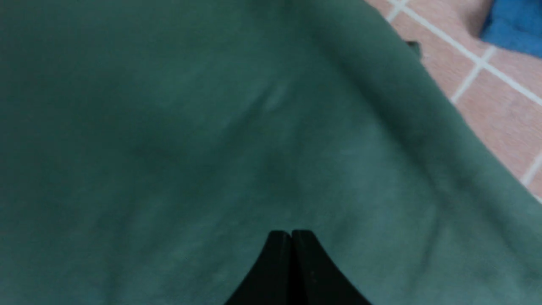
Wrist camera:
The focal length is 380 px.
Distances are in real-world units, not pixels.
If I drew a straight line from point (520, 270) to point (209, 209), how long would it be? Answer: 137 millimeters
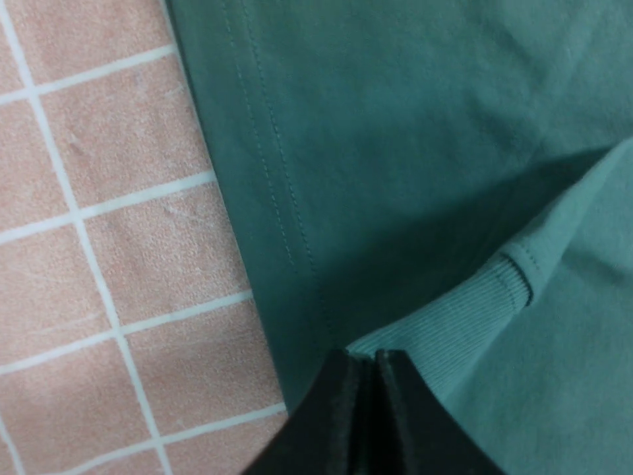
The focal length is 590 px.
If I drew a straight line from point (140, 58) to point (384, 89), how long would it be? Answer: 73 millimeters
